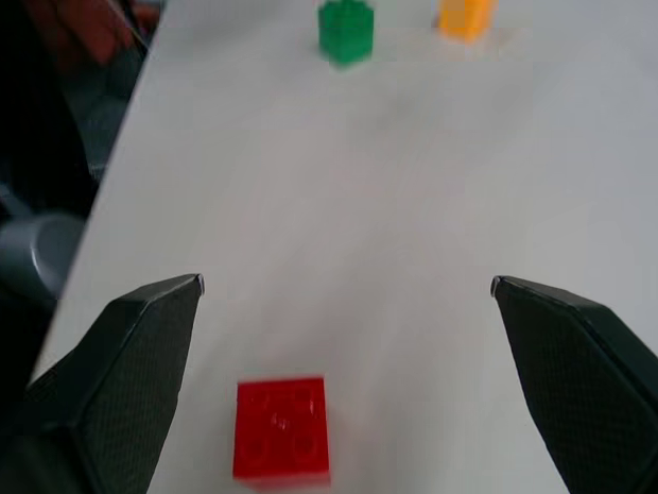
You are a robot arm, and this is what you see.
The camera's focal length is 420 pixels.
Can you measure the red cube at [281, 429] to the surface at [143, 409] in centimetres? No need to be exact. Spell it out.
seven centimetres

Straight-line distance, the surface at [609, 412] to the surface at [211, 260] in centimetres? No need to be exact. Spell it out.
nineteen centimetres

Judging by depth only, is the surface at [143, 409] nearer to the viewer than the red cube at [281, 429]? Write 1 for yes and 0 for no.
1

